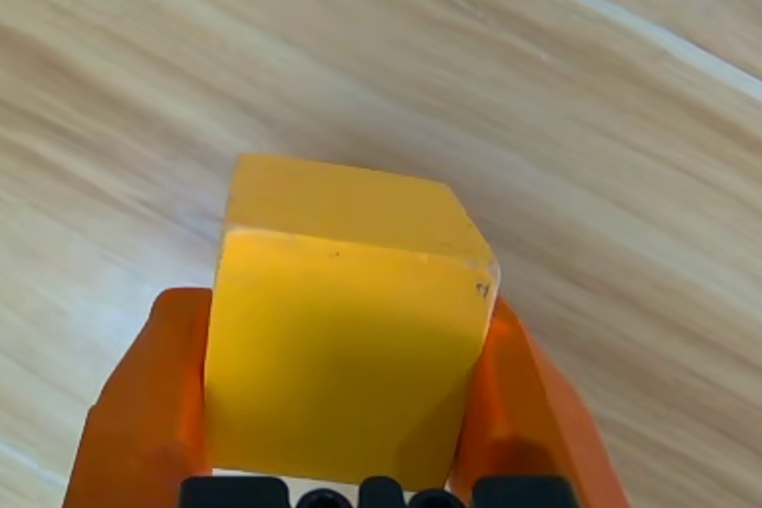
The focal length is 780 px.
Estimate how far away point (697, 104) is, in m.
0.238
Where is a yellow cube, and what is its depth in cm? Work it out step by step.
Location: (356, 272)
Opposite edges: (214, 306), (480, 347)
Size in the image = sqrt((480 - 214)**2 + (347 - 306)**2) = 269 px
True size ~ 4.2 cm
Distance from the camera = focal length * true size / size in the image = 780 * 4.2 / 269 = 12.2 cm
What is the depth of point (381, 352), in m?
0.123
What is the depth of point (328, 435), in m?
0.128
